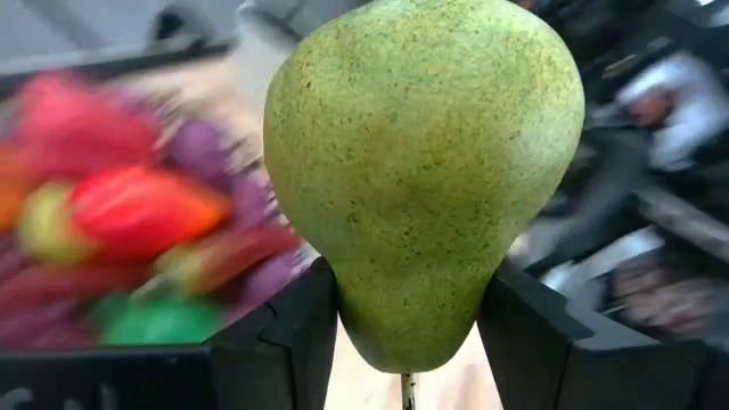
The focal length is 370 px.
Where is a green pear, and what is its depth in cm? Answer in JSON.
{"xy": [426, 101], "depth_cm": 6.8}
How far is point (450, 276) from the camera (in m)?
0.084
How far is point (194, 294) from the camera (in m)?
0.248
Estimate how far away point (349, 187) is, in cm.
7.6
